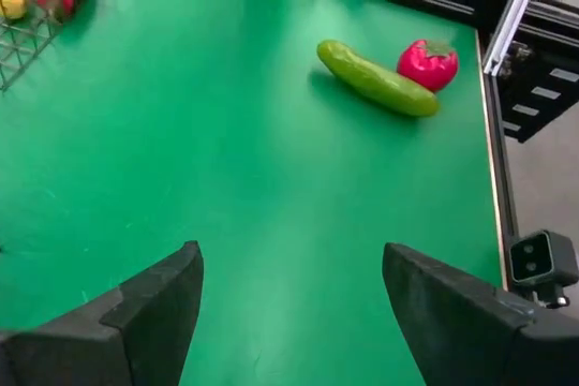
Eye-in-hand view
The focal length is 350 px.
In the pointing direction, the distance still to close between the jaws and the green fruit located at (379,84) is 32.6 centimetres.
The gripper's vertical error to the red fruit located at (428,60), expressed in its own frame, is 6.7 centimetres up.
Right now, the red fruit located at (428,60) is 38.7 centimetres from the gripper tips.
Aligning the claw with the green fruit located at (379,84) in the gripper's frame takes 12.2 centimetres to the right and 4.1 centimetres up.
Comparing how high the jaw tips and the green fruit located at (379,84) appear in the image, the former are lower.
